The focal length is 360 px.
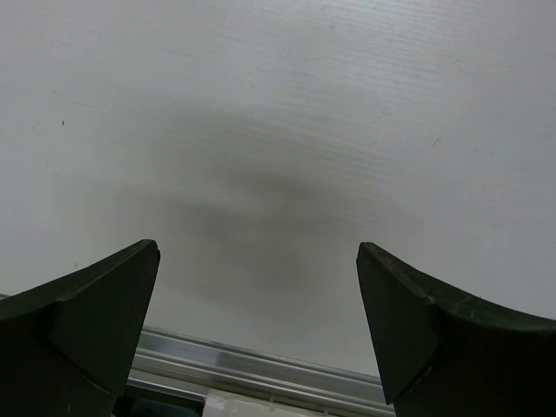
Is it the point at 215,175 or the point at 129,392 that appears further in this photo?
the point at 129,392

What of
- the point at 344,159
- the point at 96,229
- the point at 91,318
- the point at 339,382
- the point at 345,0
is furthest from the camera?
the point at 339,382

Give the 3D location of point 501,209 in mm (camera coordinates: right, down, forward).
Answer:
(151, 1, 246)

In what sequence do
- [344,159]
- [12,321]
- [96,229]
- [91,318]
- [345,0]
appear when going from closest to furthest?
1. [12,321]
2. [91,318]
3. [345,0]
4. [344,159]
5. [96,229]

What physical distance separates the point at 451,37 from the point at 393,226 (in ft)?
0.402

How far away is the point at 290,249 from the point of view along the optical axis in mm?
266

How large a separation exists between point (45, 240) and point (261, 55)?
21.7cm

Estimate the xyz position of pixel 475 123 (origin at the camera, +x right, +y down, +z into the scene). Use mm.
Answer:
(123, -53, 225)

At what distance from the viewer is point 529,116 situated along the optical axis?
0.729 ft

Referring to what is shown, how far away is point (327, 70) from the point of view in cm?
21.8

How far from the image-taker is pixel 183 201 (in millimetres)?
256

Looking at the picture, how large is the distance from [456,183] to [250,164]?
0.137 meters

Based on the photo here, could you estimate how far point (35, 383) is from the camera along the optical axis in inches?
2.90

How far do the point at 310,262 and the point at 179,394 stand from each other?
0.621 ft

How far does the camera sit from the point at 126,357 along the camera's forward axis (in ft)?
0.389

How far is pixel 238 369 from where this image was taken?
31.8cm

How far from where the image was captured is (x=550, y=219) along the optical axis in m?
0.247

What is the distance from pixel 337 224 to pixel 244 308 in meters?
0.103

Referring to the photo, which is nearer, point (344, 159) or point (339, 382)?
point (344, 159)

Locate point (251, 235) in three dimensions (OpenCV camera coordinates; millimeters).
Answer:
(-19, 20, 264)

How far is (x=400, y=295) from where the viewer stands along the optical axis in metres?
0.100

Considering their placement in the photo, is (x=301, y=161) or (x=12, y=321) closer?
(x=12, y=321)
